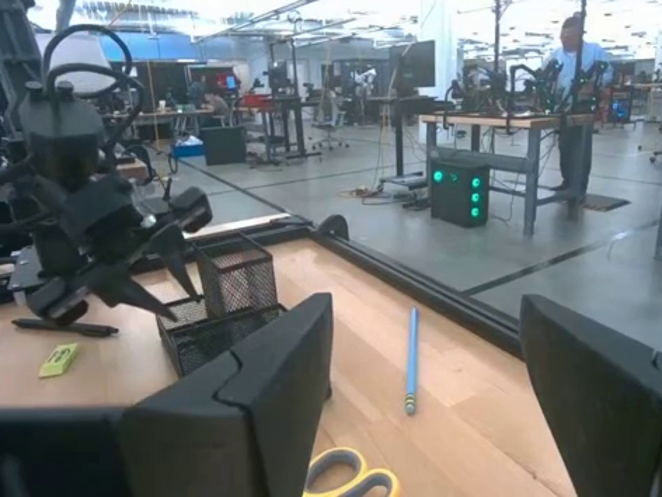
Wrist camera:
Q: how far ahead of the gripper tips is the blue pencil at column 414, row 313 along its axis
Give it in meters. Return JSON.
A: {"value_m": 0.366}
